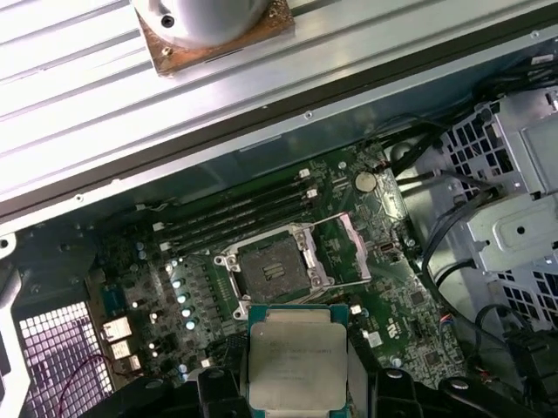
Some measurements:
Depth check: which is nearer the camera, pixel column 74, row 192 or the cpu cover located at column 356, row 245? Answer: pixel column 74, row 192
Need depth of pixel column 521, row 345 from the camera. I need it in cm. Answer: 26.3
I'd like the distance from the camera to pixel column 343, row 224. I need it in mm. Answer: 340
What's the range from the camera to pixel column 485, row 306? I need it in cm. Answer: 32.2
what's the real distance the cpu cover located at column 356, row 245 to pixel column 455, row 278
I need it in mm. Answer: 110
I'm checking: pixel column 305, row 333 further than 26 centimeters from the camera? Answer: no
